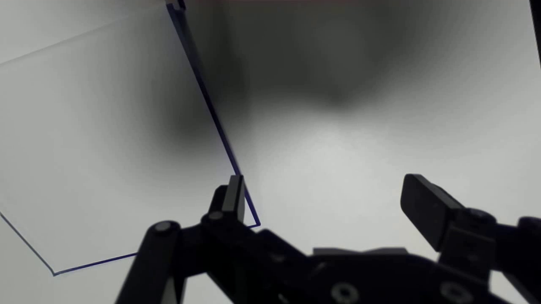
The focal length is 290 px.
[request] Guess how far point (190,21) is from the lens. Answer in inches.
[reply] Approximately 9.3in.
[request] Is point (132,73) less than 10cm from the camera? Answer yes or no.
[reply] no
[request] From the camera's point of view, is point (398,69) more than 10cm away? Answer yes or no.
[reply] yes
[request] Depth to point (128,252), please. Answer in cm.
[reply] Point (128,252) sits about 30.0cm away.
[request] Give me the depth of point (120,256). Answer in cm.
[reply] Roughly 30.2cm.
